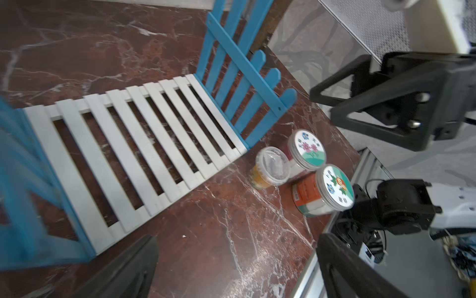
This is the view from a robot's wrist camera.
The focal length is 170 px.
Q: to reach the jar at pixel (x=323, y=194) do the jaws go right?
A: yes
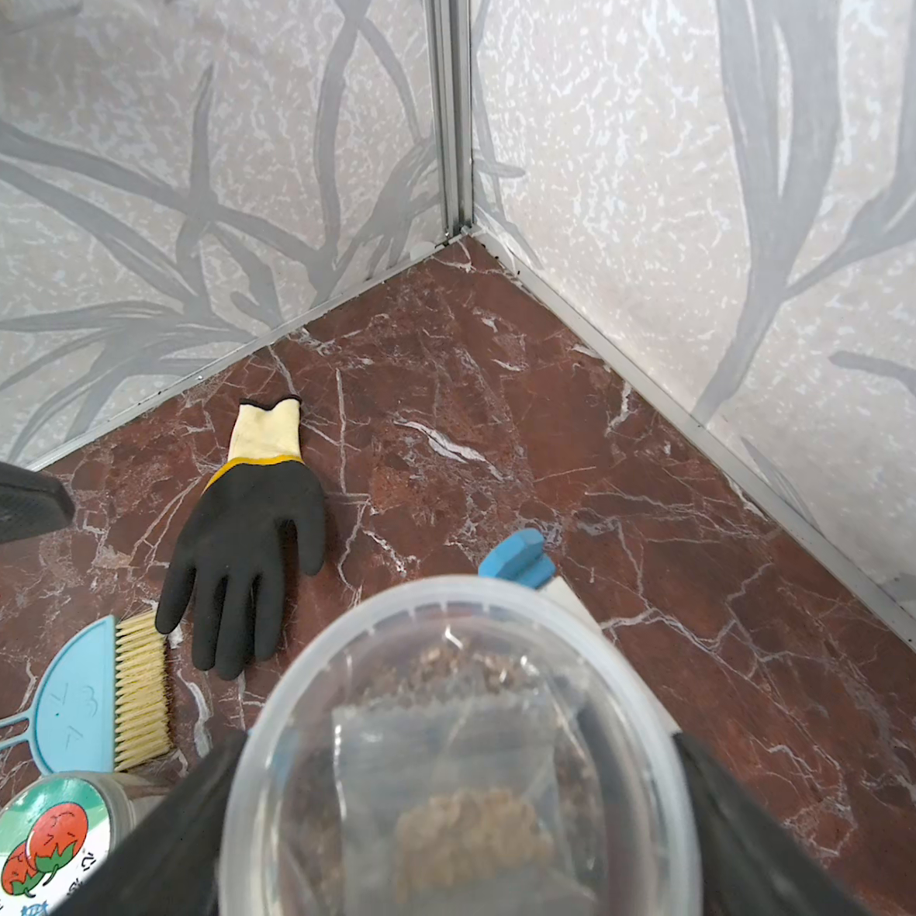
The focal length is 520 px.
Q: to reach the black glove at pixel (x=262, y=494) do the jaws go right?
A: no
